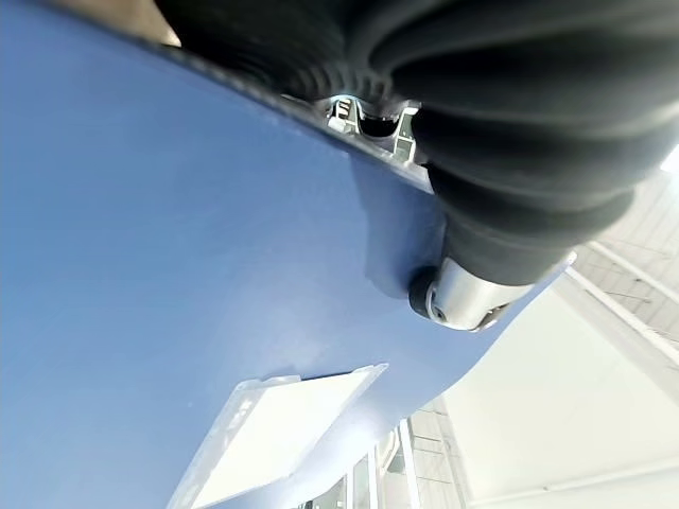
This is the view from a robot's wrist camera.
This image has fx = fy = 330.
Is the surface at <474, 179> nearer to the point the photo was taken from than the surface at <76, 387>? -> yes
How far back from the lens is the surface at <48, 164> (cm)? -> roughly 6.0cm
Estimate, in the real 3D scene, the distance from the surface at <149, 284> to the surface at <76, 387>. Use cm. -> roughly 4.1cm
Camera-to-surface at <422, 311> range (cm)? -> roughly 11.9cm
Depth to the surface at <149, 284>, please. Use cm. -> roughly 8.5cm
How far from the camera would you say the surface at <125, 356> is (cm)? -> roughly 9.6cm
